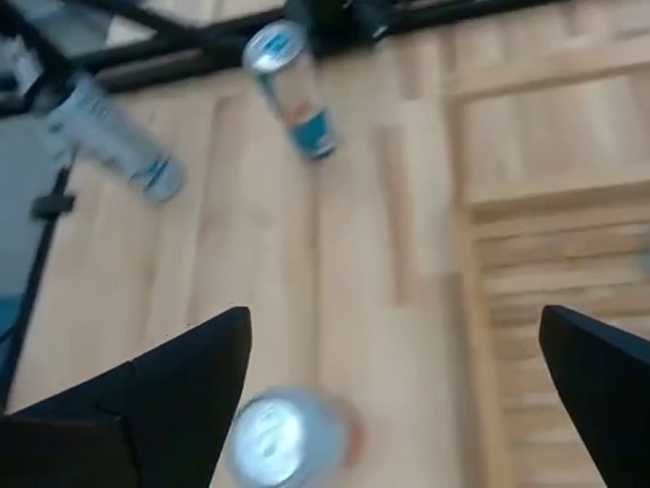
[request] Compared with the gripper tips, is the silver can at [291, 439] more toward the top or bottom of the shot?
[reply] The silver can at [291, 439] is closer to the bottom edge than the gripper tips.
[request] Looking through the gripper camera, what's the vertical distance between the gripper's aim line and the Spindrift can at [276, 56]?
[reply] About 7.5 centimetres up.
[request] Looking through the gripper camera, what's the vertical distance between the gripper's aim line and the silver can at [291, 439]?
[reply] About 13.7 centimetres down.
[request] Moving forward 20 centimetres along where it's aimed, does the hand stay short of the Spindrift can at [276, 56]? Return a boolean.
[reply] True
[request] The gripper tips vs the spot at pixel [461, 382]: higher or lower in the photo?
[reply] The gripper tips are higher in the photo.
